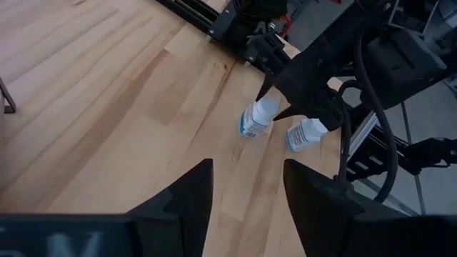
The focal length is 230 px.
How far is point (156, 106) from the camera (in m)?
0.399
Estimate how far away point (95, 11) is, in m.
0.430
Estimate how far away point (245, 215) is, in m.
0.383
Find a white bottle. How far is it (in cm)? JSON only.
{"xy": [258, 116], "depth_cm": 41.2}
